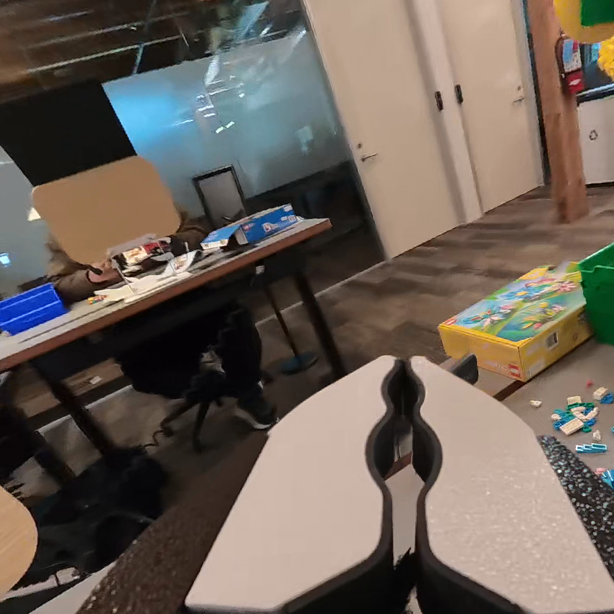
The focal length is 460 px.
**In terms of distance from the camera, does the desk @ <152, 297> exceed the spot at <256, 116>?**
no

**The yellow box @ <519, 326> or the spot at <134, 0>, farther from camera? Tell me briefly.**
The spot at <134, 0>, by depth.

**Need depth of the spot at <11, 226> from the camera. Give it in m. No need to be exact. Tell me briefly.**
Somewhere near 3.6 m.

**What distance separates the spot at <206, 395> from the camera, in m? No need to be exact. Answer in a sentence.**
It's roughly 2.3 m from the lens.

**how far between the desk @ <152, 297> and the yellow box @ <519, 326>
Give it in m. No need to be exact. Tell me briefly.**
Around 1.2 m, point to point.

